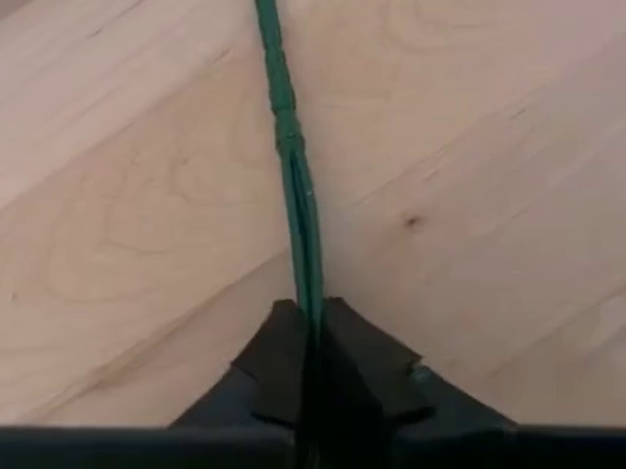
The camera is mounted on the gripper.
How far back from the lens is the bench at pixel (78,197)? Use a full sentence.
The bench at pixel (78,197) lies at roughly 118 mm from the camera.
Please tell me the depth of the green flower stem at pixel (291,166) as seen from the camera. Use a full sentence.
From the viewpoint of this photo, the green flower stem at pixel (291,166) is 117 mm away.
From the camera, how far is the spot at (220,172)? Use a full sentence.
The scene depth at the spot at (220,172) is 119 mm.
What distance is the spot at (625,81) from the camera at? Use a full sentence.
The estimated depth of the spot at (625,81) from the camera is 121 mm.
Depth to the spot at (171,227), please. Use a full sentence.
The distance between the lens and the spot at (171,227) is 116 mm.
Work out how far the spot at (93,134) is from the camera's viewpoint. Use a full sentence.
The z-distance from the camera to the spot at (93,134) is 121 mm.
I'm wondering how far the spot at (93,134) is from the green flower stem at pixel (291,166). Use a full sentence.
distance from the green flower stem at pixel (291,166) to the spot at (93,134) is roughly 52 mm
